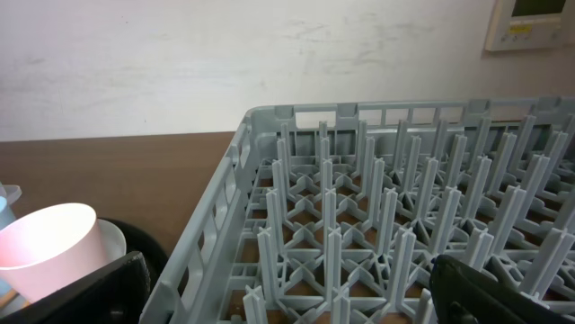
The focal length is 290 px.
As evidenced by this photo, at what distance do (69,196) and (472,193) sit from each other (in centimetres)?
56.8

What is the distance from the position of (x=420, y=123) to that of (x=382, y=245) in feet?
0.763

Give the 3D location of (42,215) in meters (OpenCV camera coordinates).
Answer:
(-0.221, 0.050, 0.264)

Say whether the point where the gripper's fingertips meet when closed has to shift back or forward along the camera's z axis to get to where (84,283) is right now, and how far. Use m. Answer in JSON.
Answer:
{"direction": "back", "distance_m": 0.025}

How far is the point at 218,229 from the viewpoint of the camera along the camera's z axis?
0.892ft

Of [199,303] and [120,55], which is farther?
[120,55]

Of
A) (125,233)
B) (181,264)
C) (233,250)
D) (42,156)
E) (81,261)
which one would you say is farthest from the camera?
(42,156)

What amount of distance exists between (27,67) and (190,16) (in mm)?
364

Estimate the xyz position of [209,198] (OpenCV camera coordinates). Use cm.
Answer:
(-6.5, 3.2, 25.3)

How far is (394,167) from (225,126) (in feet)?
1.217

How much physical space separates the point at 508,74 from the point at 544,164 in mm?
342

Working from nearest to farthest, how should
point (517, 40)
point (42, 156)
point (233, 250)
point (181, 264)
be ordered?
point (181, 264)
point (233, 250)
point (517, 40)
point (42, 156)

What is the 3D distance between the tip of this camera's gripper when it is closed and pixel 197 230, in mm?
143

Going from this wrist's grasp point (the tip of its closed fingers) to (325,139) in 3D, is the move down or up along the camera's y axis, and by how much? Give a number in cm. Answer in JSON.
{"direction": "up", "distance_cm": 6.6}

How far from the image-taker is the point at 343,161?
0.472 metres

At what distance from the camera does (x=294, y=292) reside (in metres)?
0.270

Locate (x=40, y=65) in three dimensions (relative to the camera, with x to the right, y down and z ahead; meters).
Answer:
(-0.497, -0.195, 0.589)

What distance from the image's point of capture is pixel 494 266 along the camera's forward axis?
10.87 inches

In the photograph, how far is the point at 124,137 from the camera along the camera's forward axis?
2.142 feet

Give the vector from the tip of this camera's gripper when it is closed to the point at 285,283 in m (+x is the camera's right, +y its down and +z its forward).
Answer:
(0.001, 0.079, 0.175)

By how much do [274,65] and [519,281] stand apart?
0.491 metres

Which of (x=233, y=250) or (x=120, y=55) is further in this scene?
(x=120, y=55)

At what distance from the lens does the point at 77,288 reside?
0.067 m

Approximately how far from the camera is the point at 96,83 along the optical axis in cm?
60.3

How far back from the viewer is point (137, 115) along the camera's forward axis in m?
0.636

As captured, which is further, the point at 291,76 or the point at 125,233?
the point at 291,76

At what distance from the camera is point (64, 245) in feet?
0.901
